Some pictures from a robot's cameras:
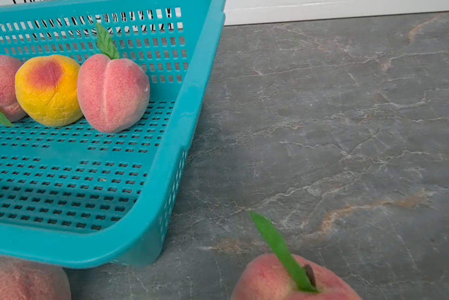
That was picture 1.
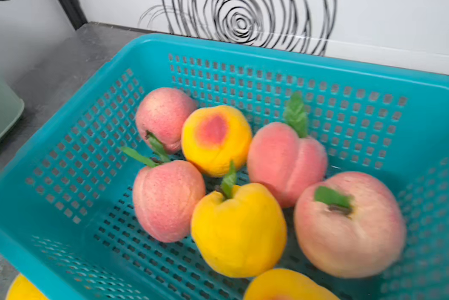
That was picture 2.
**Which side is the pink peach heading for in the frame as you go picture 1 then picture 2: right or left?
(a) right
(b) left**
a

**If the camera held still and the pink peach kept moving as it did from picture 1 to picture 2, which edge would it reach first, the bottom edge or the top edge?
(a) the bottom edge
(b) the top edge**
a

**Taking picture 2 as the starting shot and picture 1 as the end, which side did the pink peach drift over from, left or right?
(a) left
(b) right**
b

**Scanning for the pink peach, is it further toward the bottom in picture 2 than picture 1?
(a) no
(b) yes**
b

